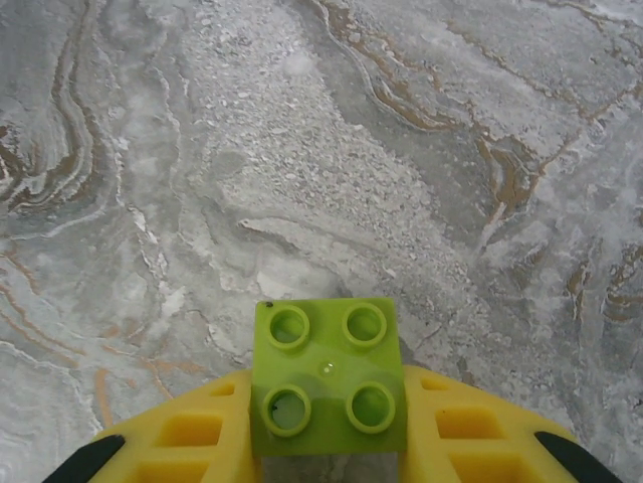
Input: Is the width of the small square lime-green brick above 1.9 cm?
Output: Yes
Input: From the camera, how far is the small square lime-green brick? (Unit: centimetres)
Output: ~8.1 cm
